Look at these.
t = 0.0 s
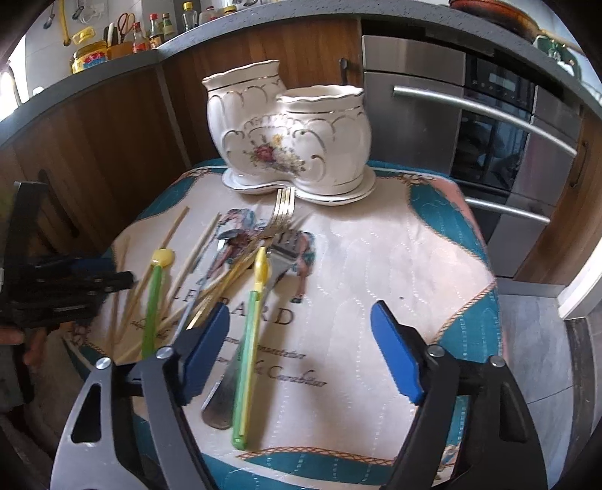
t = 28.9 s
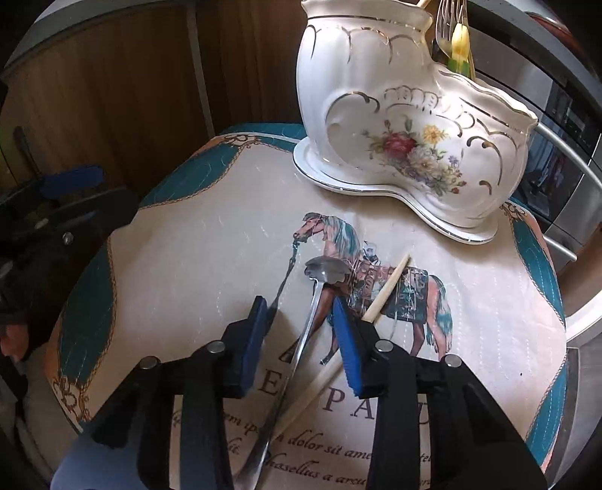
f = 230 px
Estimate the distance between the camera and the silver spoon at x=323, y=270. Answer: Approximately 0.143 m.
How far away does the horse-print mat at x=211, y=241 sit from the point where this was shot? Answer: Estimated at 0.159 m.
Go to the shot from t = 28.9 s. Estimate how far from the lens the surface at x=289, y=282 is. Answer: It's roughly 0.140 m from the lens.
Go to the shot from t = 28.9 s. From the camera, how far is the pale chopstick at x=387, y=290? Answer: Estimated at 0.133 m.
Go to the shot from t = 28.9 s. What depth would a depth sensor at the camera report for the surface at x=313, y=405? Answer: 0.096 m, roughly.
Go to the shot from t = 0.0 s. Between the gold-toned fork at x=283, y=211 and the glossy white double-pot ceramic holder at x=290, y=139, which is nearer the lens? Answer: Looks like the glossy white double-pot ceramic holder.
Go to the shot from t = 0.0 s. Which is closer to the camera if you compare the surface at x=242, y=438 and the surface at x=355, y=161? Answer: The surface at x=242, y=438 is closer.
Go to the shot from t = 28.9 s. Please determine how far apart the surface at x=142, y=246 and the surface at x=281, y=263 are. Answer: My estimate is 0.115 m.
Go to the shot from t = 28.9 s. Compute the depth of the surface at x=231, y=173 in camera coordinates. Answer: Looks like 0.204 m.
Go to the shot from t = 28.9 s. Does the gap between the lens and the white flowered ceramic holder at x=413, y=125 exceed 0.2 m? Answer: no
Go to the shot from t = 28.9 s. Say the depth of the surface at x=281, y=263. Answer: Maybe 0.148 m.
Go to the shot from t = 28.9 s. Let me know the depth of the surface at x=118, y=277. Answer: Around 0.138 m.
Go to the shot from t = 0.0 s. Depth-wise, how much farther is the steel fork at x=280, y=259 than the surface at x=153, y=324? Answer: About 0.050 m further away.
